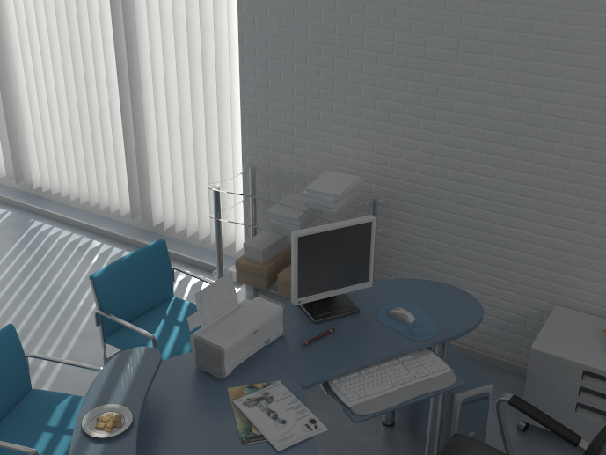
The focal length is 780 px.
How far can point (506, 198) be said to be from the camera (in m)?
3.87

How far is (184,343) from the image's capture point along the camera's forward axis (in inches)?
146

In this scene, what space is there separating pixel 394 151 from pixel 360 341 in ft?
4.31

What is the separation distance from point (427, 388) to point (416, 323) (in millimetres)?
353

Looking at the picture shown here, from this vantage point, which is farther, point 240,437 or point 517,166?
point 517,166

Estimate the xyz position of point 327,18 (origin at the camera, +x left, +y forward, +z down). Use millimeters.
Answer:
(-126, 4002, -1072)

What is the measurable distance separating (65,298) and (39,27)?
6.11ft

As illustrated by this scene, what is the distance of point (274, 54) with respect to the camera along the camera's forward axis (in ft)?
13.9

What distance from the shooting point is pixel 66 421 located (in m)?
3.21

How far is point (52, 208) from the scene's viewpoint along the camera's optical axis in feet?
19.6

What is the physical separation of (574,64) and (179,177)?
8.68ft

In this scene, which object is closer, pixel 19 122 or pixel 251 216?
pixel 251 216

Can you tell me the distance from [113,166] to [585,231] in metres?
3.19

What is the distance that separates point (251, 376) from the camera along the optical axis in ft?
9.58

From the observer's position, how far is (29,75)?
5.47 metres

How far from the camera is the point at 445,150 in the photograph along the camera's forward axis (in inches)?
155

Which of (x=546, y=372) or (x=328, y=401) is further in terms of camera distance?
(x=328, y=401)

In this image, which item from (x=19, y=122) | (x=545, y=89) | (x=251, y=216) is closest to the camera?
(x=545, y=89)

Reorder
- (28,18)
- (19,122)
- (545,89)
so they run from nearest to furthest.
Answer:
(545,89) < (28,18) < (19,122)

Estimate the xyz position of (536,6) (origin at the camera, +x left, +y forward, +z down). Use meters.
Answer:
(-1.02, 3.45, -0.97)

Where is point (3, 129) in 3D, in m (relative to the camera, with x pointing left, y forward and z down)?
(2.29, 5.89, -0.75)

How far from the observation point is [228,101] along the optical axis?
15.5 feet

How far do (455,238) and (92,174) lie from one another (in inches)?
109
